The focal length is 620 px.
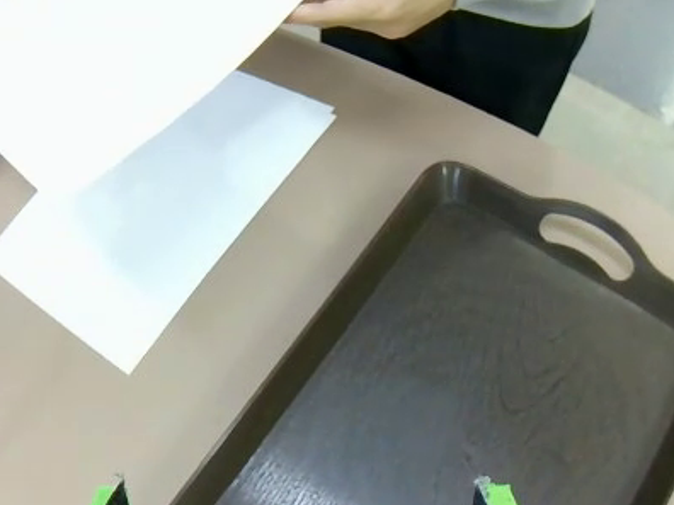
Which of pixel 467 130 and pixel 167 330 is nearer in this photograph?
pixel 167 330

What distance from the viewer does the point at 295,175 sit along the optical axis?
53.8cm

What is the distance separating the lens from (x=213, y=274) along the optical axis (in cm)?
49.7

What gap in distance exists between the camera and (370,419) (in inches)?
16.78

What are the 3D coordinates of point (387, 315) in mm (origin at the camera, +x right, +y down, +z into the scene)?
(38, 47, 464)

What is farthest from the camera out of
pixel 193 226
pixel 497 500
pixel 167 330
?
pixel 193 226

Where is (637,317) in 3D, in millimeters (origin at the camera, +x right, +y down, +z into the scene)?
(239, 46, 448)

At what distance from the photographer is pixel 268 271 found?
49.5 centimetres

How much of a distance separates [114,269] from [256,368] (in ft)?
0.522

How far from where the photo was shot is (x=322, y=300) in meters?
0.479

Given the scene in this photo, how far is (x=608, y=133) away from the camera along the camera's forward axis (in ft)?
5.397

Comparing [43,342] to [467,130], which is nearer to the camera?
[43,342]

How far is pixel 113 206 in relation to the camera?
1.775ft

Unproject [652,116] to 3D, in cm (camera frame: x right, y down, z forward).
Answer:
(95.6, -43.0, 167.3)

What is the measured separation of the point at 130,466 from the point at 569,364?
0.340m

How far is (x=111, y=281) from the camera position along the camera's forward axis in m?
0.503

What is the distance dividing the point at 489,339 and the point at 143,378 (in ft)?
0.881

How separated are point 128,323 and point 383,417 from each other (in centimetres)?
22.1

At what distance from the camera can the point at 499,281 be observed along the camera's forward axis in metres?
0.471

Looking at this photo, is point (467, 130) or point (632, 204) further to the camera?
point (467, 130)

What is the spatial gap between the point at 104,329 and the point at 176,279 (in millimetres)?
73

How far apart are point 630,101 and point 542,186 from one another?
4.760 feet

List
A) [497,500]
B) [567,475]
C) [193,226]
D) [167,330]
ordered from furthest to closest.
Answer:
1. [193,226]
2. [167,330]
3. [567,475]
4. [497,500]
